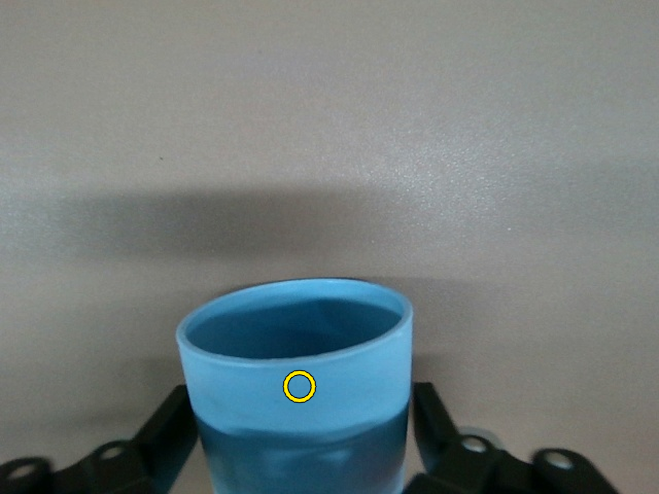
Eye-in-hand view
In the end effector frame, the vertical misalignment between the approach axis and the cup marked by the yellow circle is 3 cm up.
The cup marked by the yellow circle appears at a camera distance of 11 cm.
